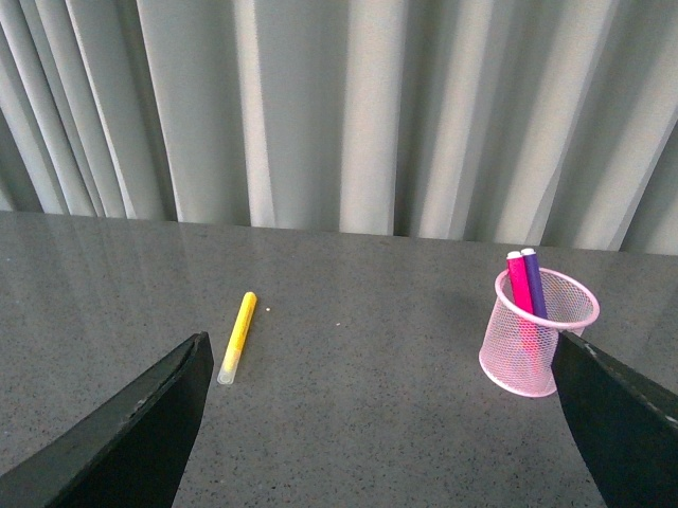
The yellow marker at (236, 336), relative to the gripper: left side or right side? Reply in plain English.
To reach the yellow marker at (236, 336), the hand has to go left.
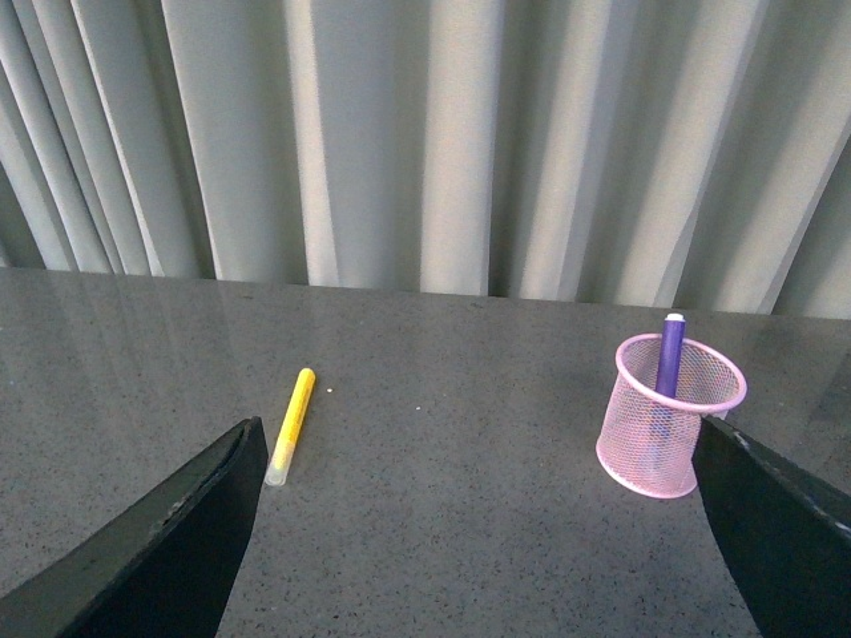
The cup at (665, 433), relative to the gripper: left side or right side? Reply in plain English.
To reach the cup at (665, 433), the hand has to go right.
